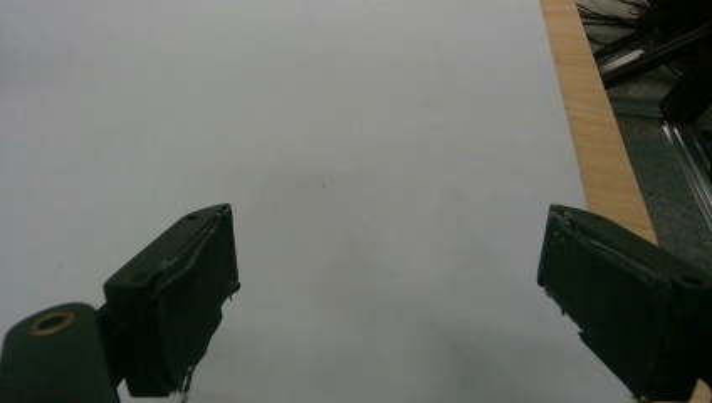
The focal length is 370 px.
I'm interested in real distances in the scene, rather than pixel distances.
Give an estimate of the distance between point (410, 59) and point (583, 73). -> roughly 0.122 m
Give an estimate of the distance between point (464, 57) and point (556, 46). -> roughly 0.091 m
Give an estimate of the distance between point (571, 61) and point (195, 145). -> roughly 0.254 m
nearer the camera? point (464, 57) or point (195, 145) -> The closer one is point (195, 145).
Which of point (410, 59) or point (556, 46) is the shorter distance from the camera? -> That would be point (410, 59).
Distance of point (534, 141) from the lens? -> It's about 0.189 m away.
